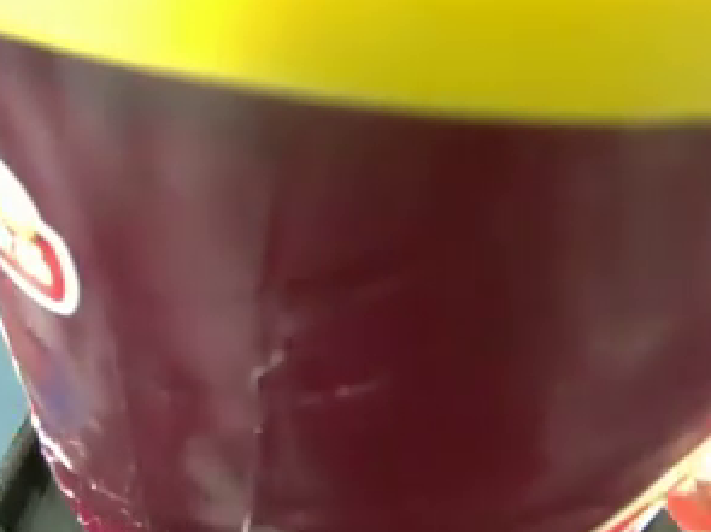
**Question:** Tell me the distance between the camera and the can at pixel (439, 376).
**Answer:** Approximately 4.8 centimetres.

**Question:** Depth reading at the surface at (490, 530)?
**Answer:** Approximately 5.8 centimetres.

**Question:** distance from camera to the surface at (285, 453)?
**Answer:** Approximately 5.3 centimetres.

